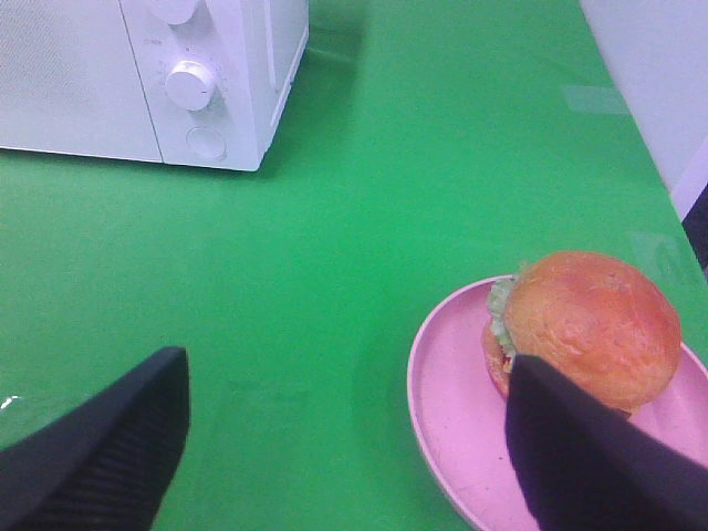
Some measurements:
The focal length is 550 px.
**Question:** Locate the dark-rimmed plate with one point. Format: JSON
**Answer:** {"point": null}

**Question:** Give the depth of the spot at 628,211 relative to the camera. Answer in mm. Format: JSON
**Answer:** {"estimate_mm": 519}

